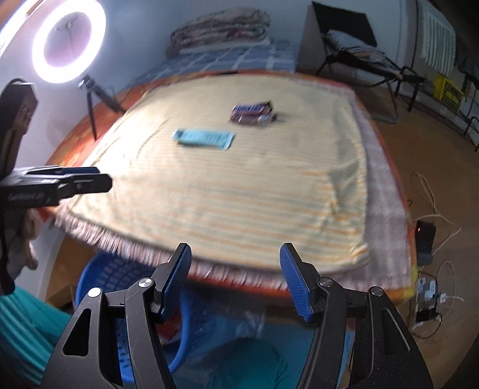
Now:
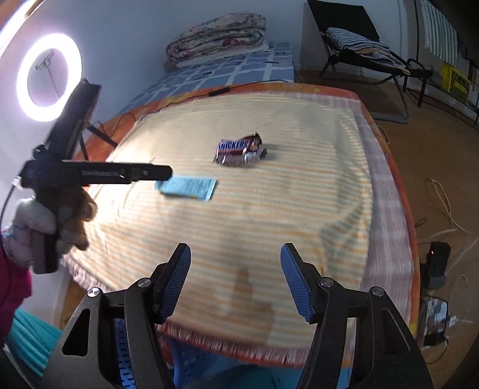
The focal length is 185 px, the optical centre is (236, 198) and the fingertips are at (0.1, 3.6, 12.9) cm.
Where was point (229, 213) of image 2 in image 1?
[246, 159]
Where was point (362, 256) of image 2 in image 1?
[362, 196]
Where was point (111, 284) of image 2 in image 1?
[119, 228]
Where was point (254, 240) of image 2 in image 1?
[269, 180]
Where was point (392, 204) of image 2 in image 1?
[383, 167]
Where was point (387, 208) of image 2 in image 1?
[379, 168]
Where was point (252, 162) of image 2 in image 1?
[265, 123]
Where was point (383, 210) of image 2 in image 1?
[375, 169]
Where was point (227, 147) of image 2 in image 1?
[243, 110]
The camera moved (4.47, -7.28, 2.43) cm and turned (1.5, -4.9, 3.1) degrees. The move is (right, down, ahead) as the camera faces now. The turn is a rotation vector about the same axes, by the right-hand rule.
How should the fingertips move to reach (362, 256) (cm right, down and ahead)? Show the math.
Same point in image 1: (362, 196)
Lens distortion: too large to triangulate
Depth ≈ 16.6 cm
Right of the camera ≈ 14.3 cm
Down from the camera ≈ 6.5 cm
From the fingertips = (right, down, depth) − fingertips = (14.3, 6.5, 16.6) − (0.1, 3.6, 12.9) = (14.2, 2.9, 3.7) cm
Would closing now pinch that exact spot? no
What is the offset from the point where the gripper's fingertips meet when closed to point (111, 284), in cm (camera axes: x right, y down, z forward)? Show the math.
Same point in image 1: (119, 228)
Lens distortion: too large to triangulate
Depth ≈ 21.0 cm
Right of the camera ≈ -18.8 cm
Down from the camera ≈ 13.0 cm
From the fingertips = (right, down, depth) − fingertips = (-18.8, 13.0, 21.0) − (0.1, 3.6, 12.9) = (-18.9, 9.4, 8.1) cm
Would closing now pinch that exact spot? no
